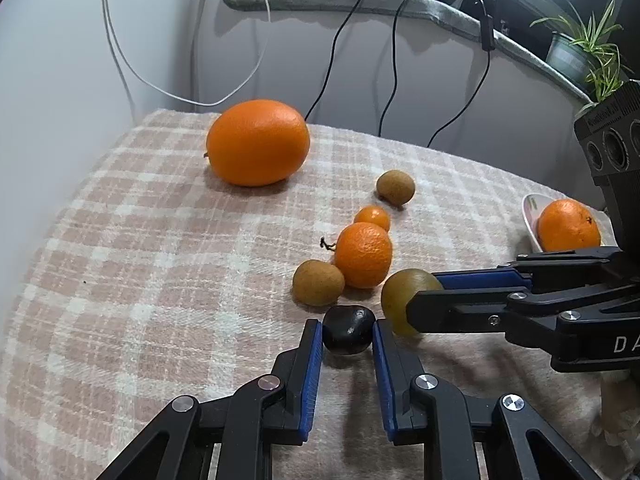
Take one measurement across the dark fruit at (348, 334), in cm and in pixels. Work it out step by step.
True size ~ 2.2 cm
Edges: (348, 305), (348, 354)
Size in the image = 354 - 305 = 49 px
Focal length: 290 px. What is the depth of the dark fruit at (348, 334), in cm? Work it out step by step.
Distance from the camera = focal length * true size / size in the image = 290 * 2.2 / 49 = 13.0 cm
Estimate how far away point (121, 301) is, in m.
0.118
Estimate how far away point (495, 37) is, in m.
0.326
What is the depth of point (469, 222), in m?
0.244
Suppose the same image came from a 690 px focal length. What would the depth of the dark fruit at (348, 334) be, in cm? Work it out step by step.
Distance from the camera = focal length * true size / size in the image = 690 * 2.2 / 49 = 31.0 cm
